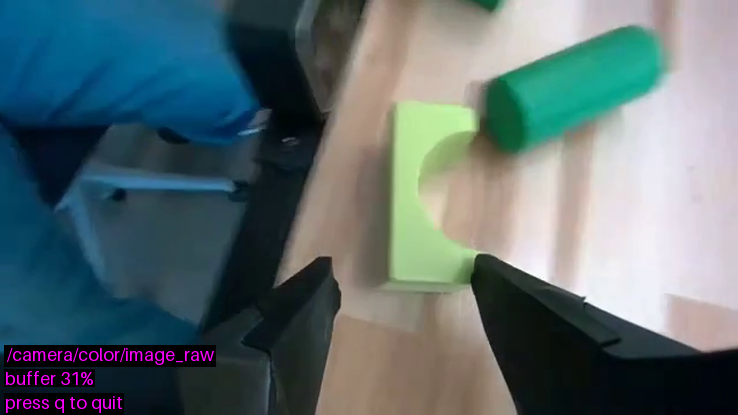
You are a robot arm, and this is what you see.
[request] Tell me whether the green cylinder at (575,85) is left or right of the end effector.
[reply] Right
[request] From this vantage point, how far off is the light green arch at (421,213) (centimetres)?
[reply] 11.5 cm
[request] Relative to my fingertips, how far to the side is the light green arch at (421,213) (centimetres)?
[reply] Right by 0.4 cm
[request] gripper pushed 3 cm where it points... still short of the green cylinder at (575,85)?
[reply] Yes
